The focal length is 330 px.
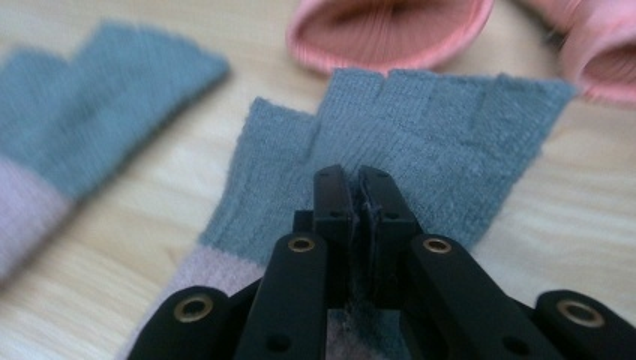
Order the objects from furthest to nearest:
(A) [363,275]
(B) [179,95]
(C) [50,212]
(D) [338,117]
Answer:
(B) [179,95] → (C) [50,212] → (D) [338,117] → (A) [363,275]

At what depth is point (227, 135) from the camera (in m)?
0.163

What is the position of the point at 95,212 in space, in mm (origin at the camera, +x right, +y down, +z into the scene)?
(-97, 14, 142)

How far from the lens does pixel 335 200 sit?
8.0 centimetres

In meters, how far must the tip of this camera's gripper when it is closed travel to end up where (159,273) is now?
0.079

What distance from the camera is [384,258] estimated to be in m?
0.073

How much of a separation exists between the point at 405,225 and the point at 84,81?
0.179 meters

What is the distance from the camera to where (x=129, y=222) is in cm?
13.9

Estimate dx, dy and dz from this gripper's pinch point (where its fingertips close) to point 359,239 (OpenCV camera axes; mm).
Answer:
(2, 9, -29)

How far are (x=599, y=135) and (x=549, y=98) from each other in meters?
0.103

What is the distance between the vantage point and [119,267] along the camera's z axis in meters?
0.130

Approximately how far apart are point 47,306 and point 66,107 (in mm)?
92

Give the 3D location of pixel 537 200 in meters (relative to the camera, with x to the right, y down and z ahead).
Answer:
(0.099, 0.009, 0.145)

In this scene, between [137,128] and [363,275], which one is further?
[137,128]

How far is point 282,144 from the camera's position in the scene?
0.110 m

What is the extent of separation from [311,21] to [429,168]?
10.0 cm

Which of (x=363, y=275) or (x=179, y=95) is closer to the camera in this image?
(x=363, y=275)

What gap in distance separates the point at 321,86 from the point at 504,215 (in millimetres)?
111

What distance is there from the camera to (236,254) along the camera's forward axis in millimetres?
100

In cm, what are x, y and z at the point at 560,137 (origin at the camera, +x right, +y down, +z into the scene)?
(12.2, -2.1, 16.3)

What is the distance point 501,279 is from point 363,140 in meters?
0.081

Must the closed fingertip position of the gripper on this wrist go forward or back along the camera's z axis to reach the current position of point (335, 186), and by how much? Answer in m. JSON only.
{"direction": "back", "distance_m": 0.026}

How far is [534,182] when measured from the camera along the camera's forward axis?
0.491 ft

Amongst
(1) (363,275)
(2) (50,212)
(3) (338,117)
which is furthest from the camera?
(2) (50,212)

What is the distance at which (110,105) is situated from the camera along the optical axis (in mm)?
159

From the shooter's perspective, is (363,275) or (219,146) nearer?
(363,275)

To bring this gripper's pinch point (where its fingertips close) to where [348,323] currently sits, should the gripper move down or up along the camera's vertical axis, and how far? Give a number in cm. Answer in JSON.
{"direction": "down", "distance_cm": 3.1}
